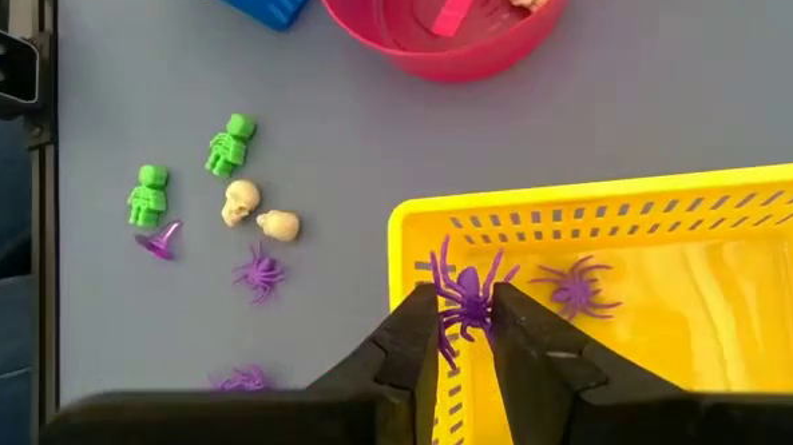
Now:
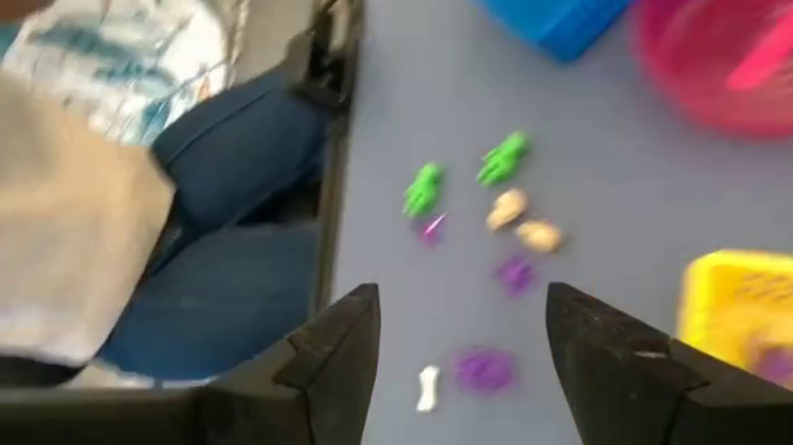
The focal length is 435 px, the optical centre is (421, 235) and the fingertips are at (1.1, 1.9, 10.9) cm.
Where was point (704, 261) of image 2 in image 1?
[395, 213]
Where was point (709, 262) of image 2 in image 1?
[399, 213]
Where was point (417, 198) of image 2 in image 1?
[143, 205]
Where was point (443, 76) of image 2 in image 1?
[156, 62]
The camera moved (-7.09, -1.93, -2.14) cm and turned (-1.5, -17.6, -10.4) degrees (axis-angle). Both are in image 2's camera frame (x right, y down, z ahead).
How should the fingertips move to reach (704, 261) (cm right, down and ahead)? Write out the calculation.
Match in image 1: (395, 213)
Lens distortion: small
Without the rotation = (395, 213) rotated by (1.5, 17.6, 10.4) degrees = (536, 209)
Parallax in x = 536 − 704 = -168 px
Pixels from centre = 536 − 421 = 115 px
Depth = (focal length × move right − pixels from centre × move ahead) ÷ parallax = (435 × (-7.09) − 115 × (-2.14)) ÷ (-168) = (-3084.15 − (-246.1)) ÷ (-168) = -2838.05 ÷ (-168) = 16.9 cm
Right of the camera ≈ 11.2 cm
Down from the camera ≈ 1.0 cm
Offset = (right, down, depth) − fingertips = (11.2, 1.0, 16.9) − (1.1, 1.9, 10.9) = (10.1, -0.9, 6.0) cm
Would closing now pinch that exact spot? no
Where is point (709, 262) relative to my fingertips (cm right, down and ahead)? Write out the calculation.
Match in image 1: (399, 213)
Lens distortion: small
Without the rotation = (399, 213) rotated by (1.5, 17.6, 10.4) degrees = (540, 209)
Parallax in x = 540 − 709 = -169 px
Pixels from centre = 540 − 421 = 119 px
Depth = (focal length × move right − pixels from centre × move ahead) ÷ parallax = (435 × (-7.09) − 119 × (-2.14)) ÷ (-169) = (-3084.15 − (-254.66)) ÷ (-169) = -2829.49 ÷ (-169) = 16.7 cm
Right of the camera ≈ 11.2 cm
Down from the camera ≈ 1.1 cm
Offset = (right, down, depth) − fingertips = (11.2, 1.1, 16.7) − (1.1, 1.9, 10.9) = (10.1, -0.8, 5.8) cm
Would closing now pinch that exact spot? no
